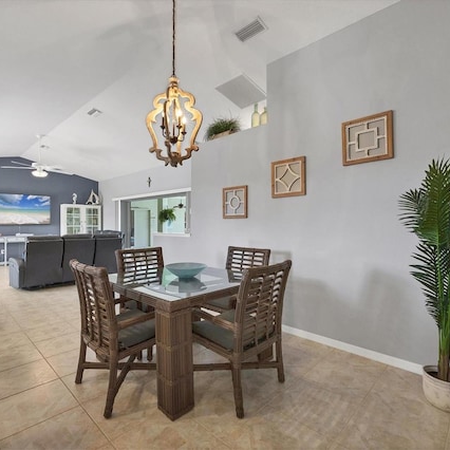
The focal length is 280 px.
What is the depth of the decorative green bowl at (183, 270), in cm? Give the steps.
Edges: (165, 267), (205, 267)
Physical span ≈ 32.1 cm
Span in pixels = 205 − 165 = 40 px
Depth = focal length × physical span ÷ span in pixels = 280 × 32.1 ÷ 40 = 224.7 cm
